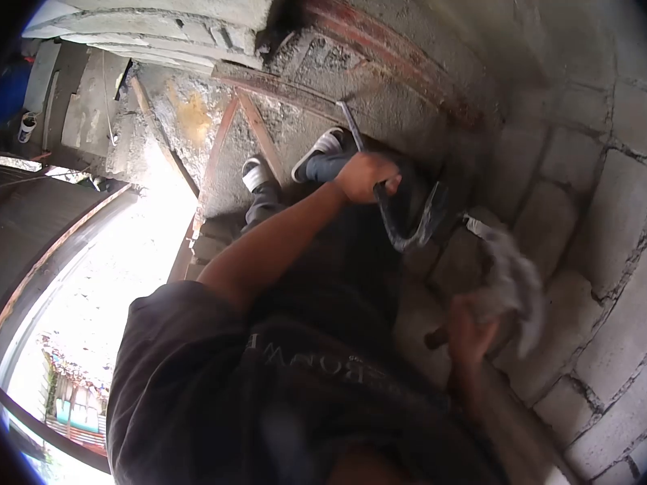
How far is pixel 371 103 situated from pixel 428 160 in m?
0.337

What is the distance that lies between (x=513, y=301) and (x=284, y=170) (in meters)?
0.962

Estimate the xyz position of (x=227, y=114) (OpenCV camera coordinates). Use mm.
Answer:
(-454, -588, 980)

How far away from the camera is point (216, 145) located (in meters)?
1.041

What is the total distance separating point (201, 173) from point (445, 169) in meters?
1.278

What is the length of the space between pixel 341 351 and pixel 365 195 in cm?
24.1

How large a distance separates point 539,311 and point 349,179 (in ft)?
1.123

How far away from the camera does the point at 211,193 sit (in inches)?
45.83

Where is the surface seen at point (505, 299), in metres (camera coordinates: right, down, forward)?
(0.173, 0.056, 0.186)

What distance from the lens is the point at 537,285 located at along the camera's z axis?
6.12 inches

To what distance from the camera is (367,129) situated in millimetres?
791

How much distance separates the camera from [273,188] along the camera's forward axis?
112.1 centimetres

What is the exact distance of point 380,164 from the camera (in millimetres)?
378

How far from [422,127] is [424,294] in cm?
66.7

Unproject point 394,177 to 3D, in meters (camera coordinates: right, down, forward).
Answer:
(0.114, -0.105, 0.382)

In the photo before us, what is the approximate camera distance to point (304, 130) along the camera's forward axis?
0.947 meters

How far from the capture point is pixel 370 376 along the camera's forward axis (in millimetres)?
219

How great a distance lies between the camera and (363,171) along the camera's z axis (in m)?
0.384
